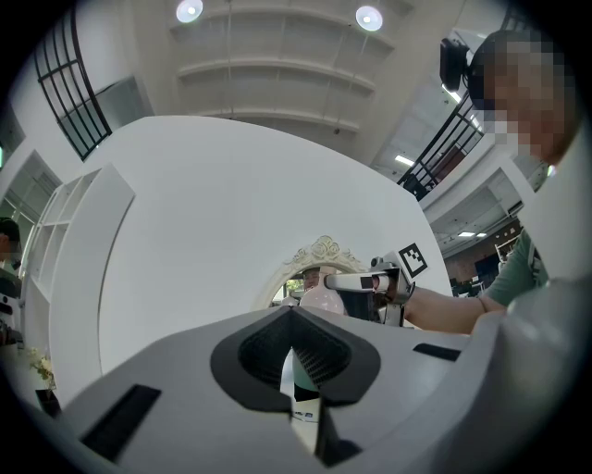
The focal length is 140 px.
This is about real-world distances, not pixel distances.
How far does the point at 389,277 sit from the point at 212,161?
0.93 metres

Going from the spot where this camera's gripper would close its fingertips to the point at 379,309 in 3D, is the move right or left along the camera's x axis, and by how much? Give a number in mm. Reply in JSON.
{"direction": "right", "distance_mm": 151}

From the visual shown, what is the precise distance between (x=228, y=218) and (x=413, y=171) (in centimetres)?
425.9

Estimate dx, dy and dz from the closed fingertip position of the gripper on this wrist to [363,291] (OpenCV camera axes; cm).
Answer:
(10.9, 3.6, 10.2)

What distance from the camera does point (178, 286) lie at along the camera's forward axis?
1.260 ft

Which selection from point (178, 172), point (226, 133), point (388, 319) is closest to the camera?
point (388, 319)

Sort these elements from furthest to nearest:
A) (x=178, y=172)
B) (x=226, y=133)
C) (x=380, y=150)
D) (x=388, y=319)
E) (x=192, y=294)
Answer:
(x=380, y=150) > (x=226, y=133) > (x=178, y=172) > (x=192, y=294) > (x=388, y=319)

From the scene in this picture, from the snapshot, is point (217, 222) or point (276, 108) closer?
point (217, 222)

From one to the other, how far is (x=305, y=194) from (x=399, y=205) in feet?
2.02

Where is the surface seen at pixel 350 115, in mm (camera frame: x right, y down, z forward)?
(1764, -3896, 3419)

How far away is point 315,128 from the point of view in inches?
148.11

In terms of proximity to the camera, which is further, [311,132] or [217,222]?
[311,132]

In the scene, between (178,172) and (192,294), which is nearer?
(192,294)

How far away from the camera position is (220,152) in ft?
2.35

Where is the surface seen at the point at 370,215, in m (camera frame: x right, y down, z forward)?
(0.381, -0.114, 0.647)

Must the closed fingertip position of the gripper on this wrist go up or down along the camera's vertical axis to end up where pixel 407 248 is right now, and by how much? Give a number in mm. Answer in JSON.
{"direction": "up", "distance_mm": 34}

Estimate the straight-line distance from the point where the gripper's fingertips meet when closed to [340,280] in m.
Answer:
0.13

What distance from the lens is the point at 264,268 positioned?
452mm

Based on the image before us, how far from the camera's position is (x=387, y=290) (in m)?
0.21

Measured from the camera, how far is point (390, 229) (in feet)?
2.07

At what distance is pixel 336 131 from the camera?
379.1cm

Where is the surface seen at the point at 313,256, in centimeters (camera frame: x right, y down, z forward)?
(6.1, 6.3, 45.5)

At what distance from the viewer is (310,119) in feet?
11.56

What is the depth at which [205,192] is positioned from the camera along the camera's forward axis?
56.9cm

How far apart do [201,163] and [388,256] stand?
37.26 inches

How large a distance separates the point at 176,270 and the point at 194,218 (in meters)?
0.22

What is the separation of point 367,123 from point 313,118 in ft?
5.70
